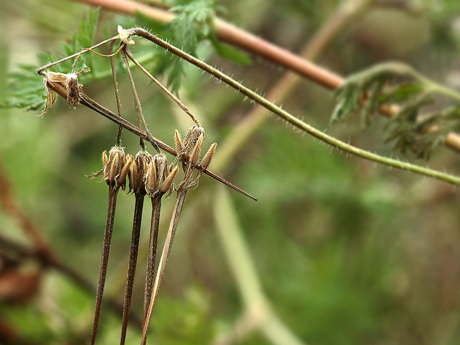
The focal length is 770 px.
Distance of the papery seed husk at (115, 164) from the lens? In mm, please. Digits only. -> 127
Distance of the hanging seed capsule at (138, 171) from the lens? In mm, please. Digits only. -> 127
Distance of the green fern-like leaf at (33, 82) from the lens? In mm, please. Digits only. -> 154
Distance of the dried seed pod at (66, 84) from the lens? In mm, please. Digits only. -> 125
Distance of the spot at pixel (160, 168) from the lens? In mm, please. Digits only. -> 127
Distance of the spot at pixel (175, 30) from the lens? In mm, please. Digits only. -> 154
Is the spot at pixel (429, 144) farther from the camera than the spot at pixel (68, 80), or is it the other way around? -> spot at pixel (429, 144)
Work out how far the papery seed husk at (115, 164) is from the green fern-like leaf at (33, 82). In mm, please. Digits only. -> 39
